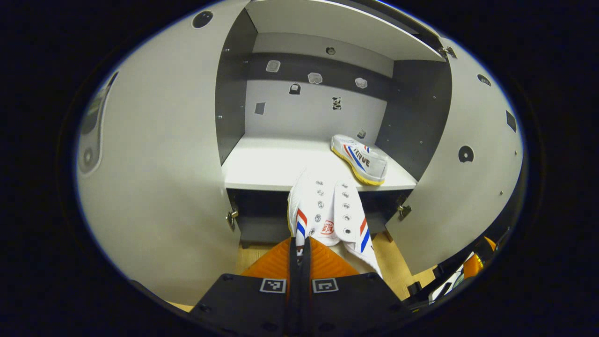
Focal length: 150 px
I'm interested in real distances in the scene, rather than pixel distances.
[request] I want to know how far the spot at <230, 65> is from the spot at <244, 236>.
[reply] 46.3 centimetres
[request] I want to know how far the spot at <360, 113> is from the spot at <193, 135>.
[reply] 51.0 centimetres
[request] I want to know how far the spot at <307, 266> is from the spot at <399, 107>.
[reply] 56.6 centimetres
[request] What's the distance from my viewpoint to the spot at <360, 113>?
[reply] 46.9 centimetres
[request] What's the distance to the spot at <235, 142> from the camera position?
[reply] 38.4 centimetres
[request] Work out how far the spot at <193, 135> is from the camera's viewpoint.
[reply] 13.6 centimetres
